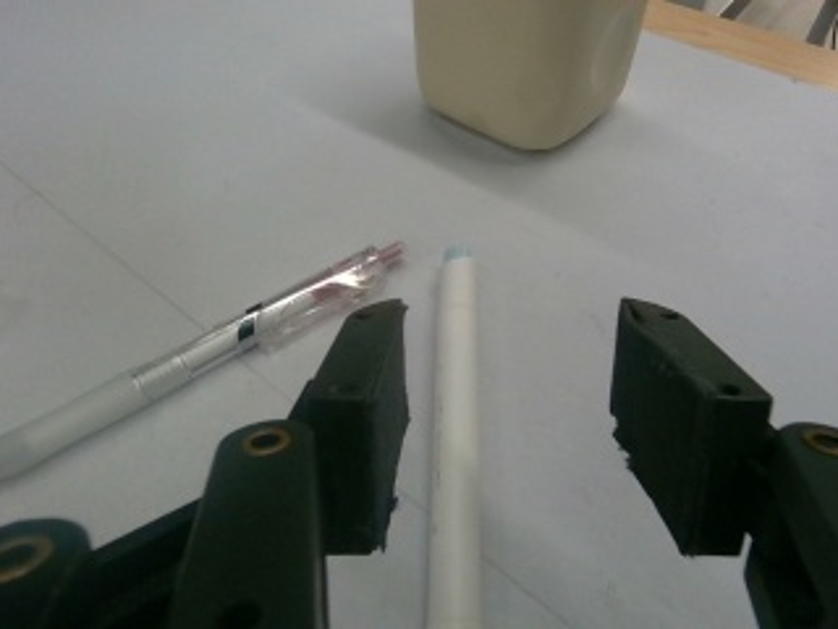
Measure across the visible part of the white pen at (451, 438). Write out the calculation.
Real span: about 1.2 cm
Edges: (433, 438), (478, 439)
Apparent span = sqrt((478 - 433)^2 + (439 - 438)^2) = 45 px
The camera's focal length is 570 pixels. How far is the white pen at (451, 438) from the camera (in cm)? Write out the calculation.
Distance = focal length * real span / apparent span = 570 * 1.2 / 45 = 15.2 cm
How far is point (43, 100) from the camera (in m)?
0.278
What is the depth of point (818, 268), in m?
0.213
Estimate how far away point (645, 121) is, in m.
0.273
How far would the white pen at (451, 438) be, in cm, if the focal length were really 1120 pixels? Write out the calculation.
Distance = focal length * real span / apparent span = 1120 * 1.2 / 45 = 29.9 cm
